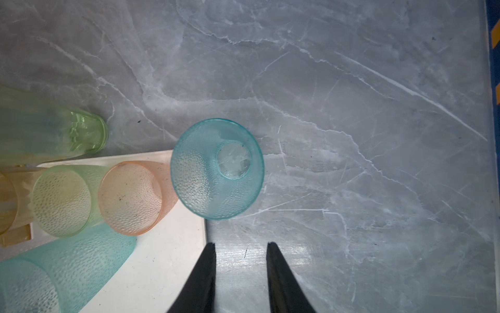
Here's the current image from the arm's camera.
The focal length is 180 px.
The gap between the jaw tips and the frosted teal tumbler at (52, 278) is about 18 cm.
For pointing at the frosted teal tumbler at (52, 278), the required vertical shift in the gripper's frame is down.
